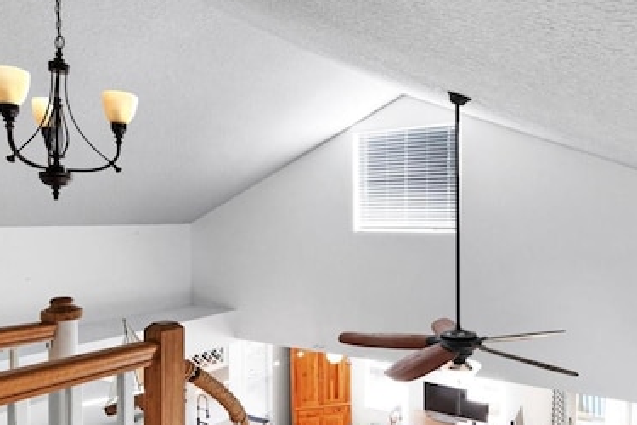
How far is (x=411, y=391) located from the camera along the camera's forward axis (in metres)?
8.37

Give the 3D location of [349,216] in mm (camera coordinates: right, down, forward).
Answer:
(338, 56, 5767)

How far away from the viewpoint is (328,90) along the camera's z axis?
4821mm

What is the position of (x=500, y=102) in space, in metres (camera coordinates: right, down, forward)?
(0.95, -0.56, 2.81)

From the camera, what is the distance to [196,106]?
4.32 metres

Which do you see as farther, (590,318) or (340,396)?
(340,396)

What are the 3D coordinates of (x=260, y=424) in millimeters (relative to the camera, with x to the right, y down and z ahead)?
(-804, 2983, 7488)

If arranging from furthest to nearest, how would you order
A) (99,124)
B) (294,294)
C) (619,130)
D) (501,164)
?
(294,294) → (501,164) → (99,124) → (619,130)

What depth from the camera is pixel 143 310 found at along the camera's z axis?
20.7 feet

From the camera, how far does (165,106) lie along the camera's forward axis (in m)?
4.18

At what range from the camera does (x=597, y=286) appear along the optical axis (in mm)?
4367

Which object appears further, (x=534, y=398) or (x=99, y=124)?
(x=534, y=398)

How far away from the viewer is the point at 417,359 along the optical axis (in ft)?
9.81

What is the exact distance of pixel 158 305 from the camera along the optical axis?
6.52m

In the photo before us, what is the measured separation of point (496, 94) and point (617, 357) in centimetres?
295

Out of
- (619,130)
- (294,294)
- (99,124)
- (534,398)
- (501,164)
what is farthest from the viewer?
(534,398)

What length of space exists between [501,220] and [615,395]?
179cm

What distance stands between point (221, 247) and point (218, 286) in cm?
48

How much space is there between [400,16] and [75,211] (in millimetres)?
4468

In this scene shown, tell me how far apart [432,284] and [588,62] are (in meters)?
4.00

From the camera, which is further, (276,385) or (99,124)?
(276,385)

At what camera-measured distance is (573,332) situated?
443 cm

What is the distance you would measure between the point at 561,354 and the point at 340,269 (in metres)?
2.36
